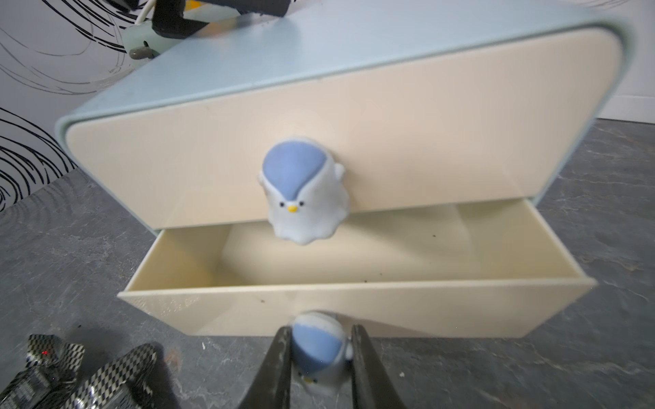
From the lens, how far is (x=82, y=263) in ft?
0.88

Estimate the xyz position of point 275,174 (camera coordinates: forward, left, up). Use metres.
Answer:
(0.066, 0.013, 0.008)

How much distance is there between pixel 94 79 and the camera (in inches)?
18.83

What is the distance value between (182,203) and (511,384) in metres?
0.20

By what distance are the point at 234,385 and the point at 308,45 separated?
0.20m

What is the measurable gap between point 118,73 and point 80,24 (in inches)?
3.38

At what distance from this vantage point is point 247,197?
0.309 ft

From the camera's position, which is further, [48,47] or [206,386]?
[48,47]

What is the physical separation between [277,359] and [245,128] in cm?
7.0

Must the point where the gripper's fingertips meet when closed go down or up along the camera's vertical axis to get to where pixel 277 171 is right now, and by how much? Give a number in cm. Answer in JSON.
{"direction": "up", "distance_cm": 5.9}

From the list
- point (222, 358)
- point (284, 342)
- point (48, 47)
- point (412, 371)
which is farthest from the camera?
point (48, 47)

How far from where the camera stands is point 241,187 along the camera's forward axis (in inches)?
3.56

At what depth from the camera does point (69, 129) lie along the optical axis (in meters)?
0.08

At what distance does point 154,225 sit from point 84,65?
1.947 ft

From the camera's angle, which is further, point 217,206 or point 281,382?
point 217,206

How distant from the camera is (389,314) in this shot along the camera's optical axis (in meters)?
0.09

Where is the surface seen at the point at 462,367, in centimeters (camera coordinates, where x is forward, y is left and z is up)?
(14.5, -9.0, -9.7)

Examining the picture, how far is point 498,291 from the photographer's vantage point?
7.3 cm

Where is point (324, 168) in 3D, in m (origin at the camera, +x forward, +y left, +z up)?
(0.067, -0.001, 0.009)

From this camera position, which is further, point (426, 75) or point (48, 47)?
point (48, 47)

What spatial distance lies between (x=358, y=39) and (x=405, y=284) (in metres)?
0.07

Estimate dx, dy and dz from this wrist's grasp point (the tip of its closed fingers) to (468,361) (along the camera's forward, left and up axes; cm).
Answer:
(5.1, -9.4, -4.4)

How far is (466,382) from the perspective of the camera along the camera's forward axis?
14.0cm

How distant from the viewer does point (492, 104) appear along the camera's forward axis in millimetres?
64

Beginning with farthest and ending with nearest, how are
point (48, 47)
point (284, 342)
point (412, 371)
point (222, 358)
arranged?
1. point (48, 47)
2. point (222, 358)
3. point (412, 371)
4. point (284, 342)

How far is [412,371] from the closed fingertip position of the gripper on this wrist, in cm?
9.4

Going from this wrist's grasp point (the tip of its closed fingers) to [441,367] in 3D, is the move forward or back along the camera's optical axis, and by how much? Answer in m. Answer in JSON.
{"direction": "forward", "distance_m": 0.052}
